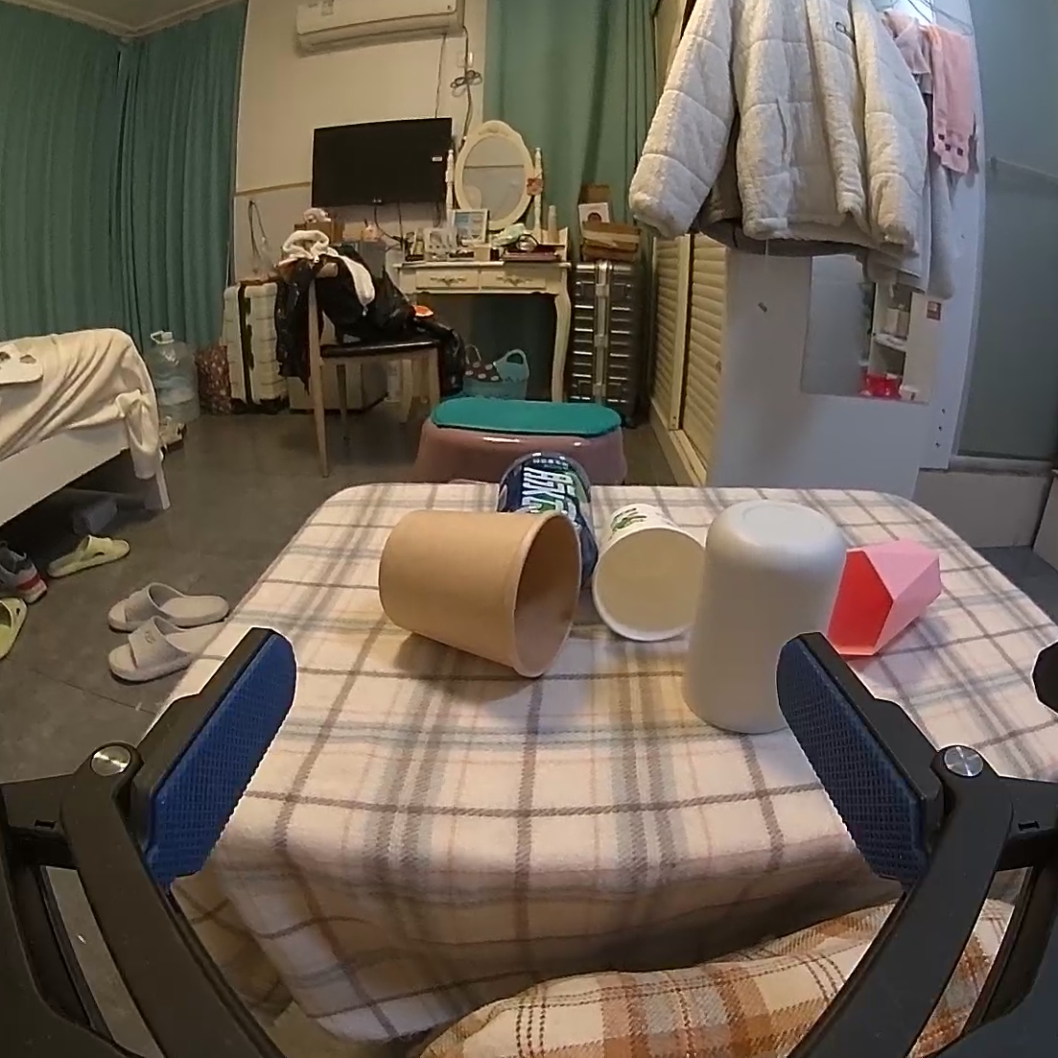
Question: Of the brown paper cup at (x=484, y=583) and the white plastic cup at (x=772, y=557), how many sit further left in the photo than the white plastic cup at (x=772, y=557): one or none?
Answer: one

Question: Two claims: the white plastic cup at (x=772, y=557) is to the left of the brown paper cup at (x=484, y=583), or the white plastic cup at (x=772, y=557) is to the right of the brown paper cup at (x=484, y=583), from the camera's view. Which direction appears in the false claim: right or left?
Answer: left

